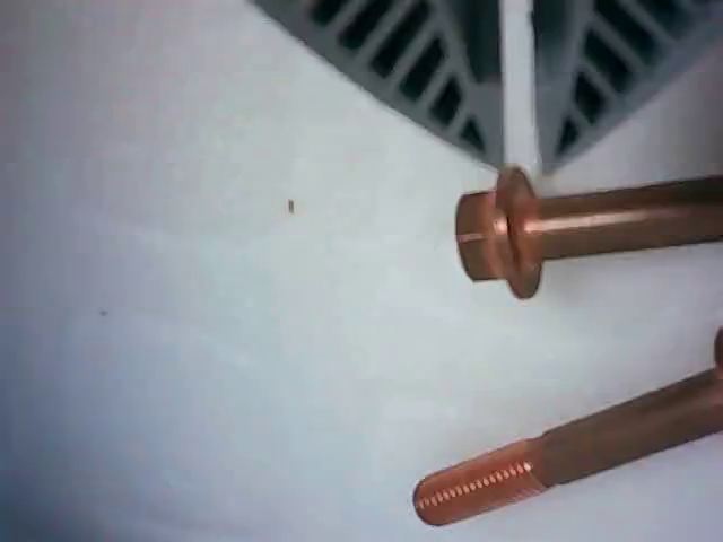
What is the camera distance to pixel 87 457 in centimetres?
17.1

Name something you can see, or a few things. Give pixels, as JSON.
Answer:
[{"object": "loose bolt", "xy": [508, 233]}]
